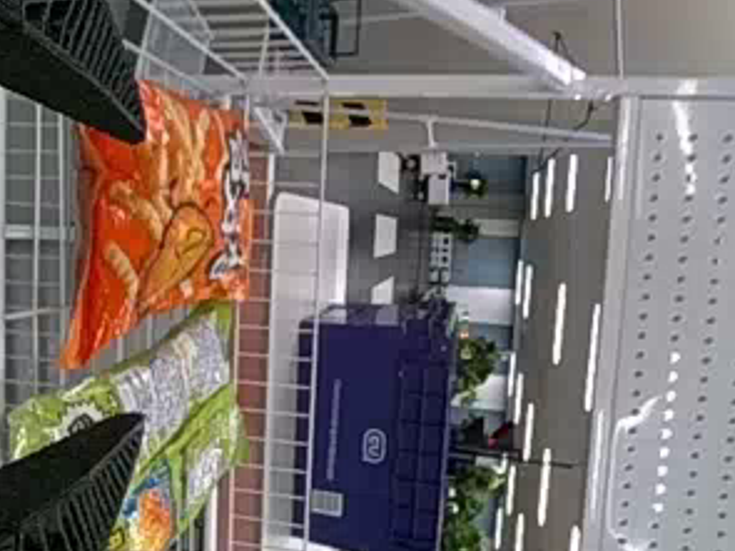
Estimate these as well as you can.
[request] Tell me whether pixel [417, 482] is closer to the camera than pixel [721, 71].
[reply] Yes
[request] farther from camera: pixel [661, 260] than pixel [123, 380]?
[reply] Yes
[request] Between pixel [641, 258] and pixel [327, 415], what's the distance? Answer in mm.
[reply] 850 millimetres
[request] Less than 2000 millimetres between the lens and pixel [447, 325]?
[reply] Yes
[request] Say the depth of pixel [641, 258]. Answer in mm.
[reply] 440 millimetres
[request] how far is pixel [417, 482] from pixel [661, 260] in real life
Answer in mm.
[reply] 825 millimetres
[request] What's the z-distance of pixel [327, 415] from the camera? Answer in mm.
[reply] 1166 millimetres
